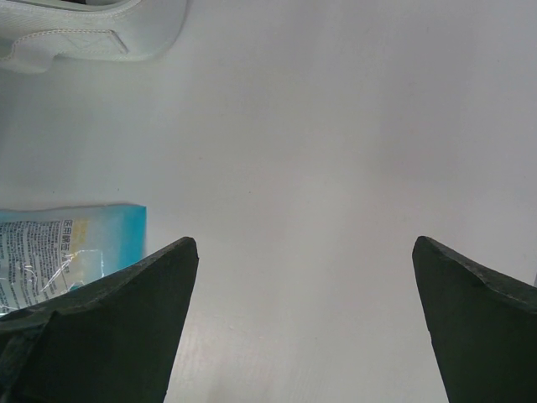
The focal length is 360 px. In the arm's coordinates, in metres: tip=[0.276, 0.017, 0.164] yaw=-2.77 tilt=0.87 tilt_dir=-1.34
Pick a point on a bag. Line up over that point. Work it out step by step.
Bag: at (13, 33)
Spot straight below the gripper: (274, 215)
Gap right in the image ~ -0.164 m
Gap up in the image ~ 0.117 m
Image right, in the arm's axes = (cos(yaw), sin(yaw)) = (cos(-2.77), sin(-2.77)) = (-0.932, -0.363)
Image up, in the arm's axes = (-sin(yaw), cos(yaw)) = (0.363, -0.932)
Move = gap right * image right + gap up * image up = -0.164 * (-0.932, -0.363) + 0.117 * (0.363, -0.932) = (0.195, -0.050) m
Goal = tip + move = (0.276, 0.017) + (0.195, -0.050) = (0.471, -0.033) m
Distance to move = sqrt(0.195**2 + (-0.050)**2) = 0.201 m
Lined up to begin with (within 0.02 m)? 0.201 >= 0.02, so no
